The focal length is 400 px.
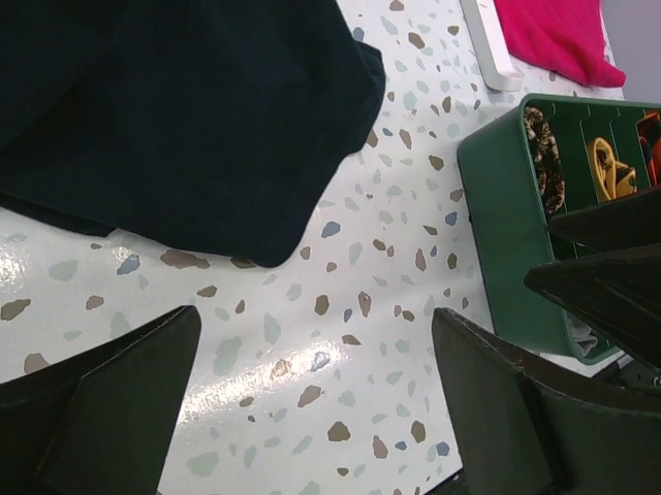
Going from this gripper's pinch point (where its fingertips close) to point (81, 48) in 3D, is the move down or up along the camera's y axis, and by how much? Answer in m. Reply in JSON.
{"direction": "up", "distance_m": 0.108}

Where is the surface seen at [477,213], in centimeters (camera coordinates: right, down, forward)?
(13.8, -3.6, 39.4)

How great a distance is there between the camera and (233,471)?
26.6cm

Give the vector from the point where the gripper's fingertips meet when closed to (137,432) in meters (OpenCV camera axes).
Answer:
(-0.042, 0.022, -0.047)

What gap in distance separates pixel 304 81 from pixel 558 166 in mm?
246

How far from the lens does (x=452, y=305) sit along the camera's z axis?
0.380 m

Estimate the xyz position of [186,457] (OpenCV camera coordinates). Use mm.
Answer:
(-96, 131, 253)

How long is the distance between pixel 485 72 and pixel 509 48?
60 mm

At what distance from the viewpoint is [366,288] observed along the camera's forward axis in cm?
33.6

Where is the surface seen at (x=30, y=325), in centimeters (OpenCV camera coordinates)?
(-17.2, 4.2, 22.4)

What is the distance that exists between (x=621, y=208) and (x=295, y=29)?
263mm

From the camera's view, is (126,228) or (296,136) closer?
(126,228)

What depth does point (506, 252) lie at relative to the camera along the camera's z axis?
369 millimetres

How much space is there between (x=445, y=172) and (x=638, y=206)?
170mm

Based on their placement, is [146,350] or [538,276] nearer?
[146,350]

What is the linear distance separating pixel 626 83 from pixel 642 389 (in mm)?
477

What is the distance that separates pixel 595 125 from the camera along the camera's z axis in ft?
1.434

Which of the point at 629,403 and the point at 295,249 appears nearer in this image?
the point at 629,403

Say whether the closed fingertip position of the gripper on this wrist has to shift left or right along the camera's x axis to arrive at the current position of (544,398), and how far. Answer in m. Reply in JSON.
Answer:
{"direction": "right", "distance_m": 0.045}

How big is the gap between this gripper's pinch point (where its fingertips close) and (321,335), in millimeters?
167

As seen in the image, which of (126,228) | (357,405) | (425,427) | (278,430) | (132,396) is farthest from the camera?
(425,427)

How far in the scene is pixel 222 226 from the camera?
0.259 metres

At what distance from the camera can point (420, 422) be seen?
344 millimetres

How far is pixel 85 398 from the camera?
3.13 inches

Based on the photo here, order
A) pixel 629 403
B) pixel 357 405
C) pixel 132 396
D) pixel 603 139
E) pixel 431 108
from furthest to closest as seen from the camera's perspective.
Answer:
pixel 603 139, pixel 431 108, pixel 357 405, pixel 132 396, pixel 629 403

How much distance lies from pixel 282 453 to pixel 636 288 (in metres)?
0.241

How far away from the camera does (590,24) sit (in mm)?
564
